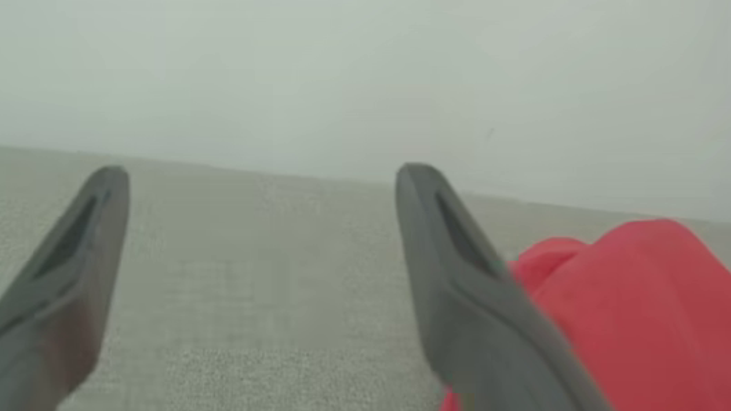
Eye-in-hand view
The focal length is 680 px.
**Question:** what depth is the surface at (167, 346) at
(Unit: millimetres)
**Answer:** 300 millimetres

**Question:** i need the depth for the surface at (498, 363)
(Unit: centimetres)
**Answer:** 7.8 centimetres

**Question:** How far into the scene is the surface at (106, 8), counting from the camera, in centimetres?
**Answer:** 57.6 centimetres

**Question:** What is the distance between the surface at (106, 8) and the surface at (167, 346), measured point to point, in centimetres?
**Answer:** 40.0 centimetres

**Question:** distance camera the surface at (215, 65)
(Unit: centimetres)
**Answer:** 61.7 centimetres

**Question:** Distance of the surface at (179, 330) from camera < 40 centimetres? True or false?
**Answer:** true

